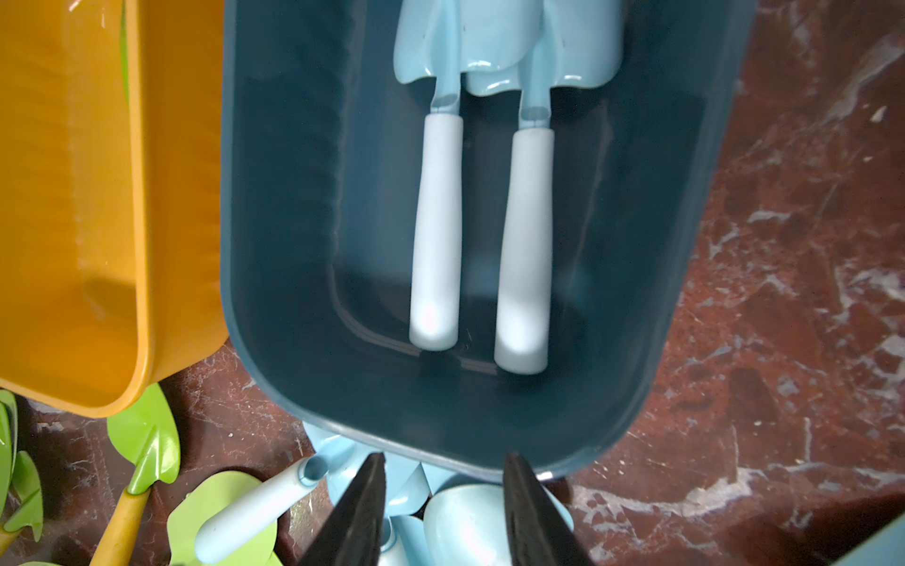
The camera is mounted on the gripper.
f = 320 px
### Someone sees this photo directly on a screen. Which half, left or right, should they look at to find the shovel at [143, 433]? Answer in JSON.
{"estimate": "left"}

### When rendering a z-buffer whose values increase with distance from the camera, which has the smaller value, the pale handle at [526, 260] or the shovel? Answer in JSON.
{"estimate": "the pale handle"}

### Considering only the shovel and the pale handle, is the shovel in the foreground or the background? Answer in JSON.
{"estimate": "the background"}

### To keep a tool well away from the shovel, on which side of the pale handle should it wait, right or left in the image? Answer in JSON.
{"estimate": "right"}

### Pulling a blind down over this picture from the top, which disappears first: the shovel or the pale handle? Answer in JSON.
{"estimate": "the pale handle"}

